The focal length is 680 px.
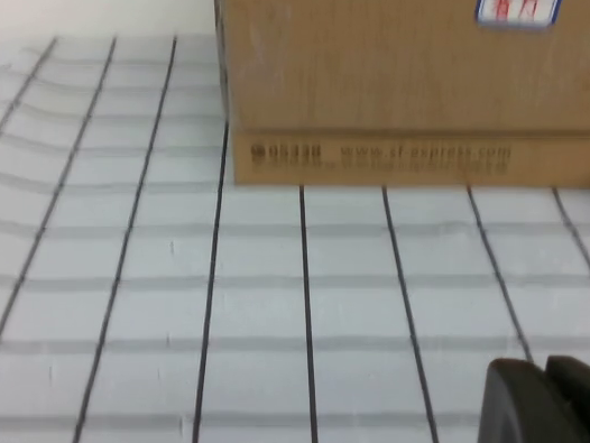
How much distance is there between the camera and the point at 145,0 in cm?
54.3

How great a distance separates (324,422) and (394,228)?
134mm

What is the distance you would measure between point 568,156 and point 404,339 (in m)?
0.152

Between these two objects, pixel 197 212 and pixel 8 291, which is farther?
pixel 197 212

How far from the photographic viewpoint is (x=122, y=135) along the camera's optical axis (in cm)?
45.0

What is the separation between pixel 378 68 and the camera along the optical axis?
349mm

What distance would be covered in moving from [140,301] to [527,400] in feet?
0.851

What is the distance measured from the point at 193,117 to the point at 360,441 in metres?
0.273

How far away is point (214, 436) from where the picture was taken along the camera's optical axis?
10.68 inches

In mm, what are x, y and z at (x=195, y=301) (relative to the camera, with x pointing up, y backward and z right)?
(-39, -331, -49)

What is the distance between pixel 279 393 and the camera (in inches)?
11.34

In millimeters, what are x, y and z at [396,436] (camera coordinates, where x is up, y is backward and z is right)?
(-86, -272, 41)

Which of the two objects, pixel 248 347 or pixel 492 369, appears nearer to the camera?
pixel 492 369

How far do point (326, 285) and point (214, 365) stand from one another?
0.073 metres

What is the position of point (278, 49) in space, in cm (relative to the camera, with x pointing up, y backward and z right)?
(8.6, -34.3, -0.8)

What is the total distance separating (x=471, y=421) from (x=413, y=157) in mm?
159

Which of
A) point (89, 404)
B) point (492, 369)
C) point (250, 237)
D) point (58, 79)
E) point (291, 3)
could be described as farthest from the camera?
point (58, 79)

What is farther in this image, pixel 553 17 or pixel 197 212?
pixel 197 212

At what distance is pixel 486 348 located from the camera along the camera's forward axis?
31.0 centimetres

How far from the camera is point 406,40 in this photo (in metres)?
0.339

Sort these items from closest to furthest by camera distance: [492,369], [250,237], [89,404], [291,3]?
[492,369], [89,404], [291,3], [250,237]

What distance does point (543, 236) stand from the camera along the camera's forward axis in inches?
14.68

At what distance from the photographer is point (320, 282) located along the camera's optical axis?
1.124ft
